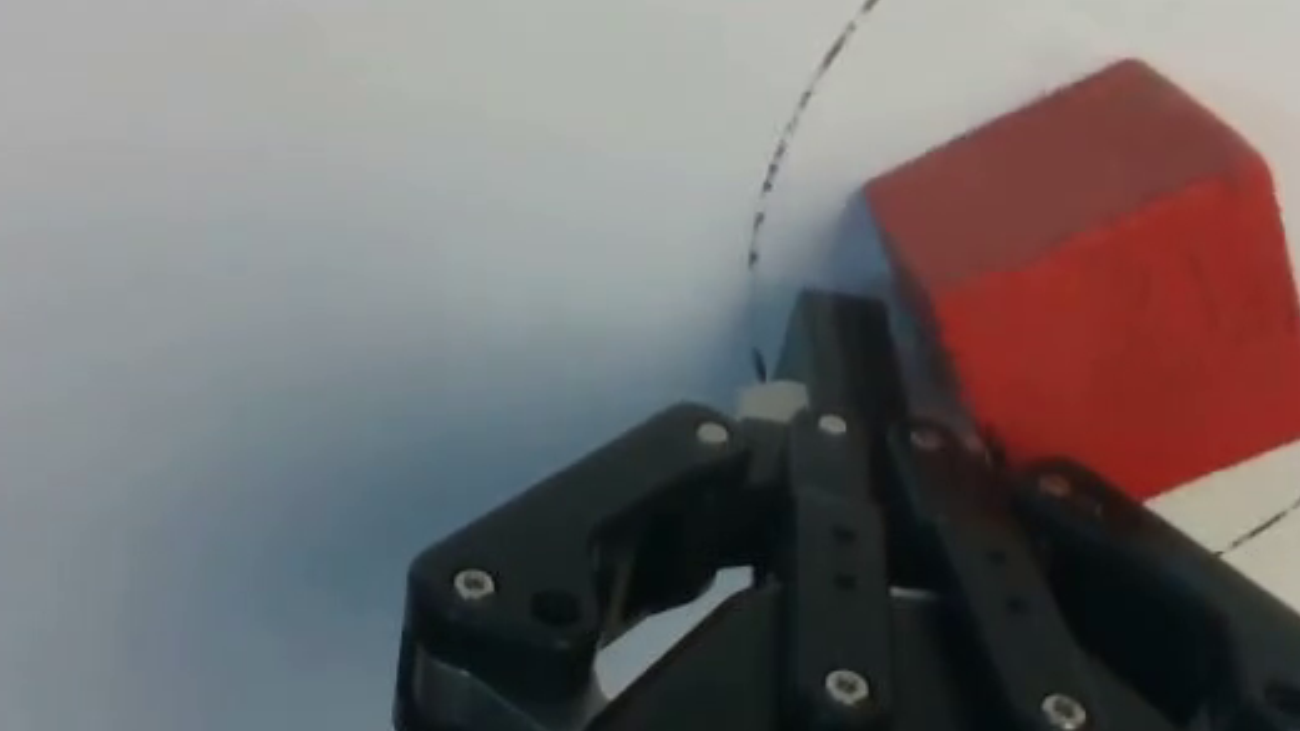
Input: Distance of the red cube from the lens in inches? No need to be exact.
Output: 8 in
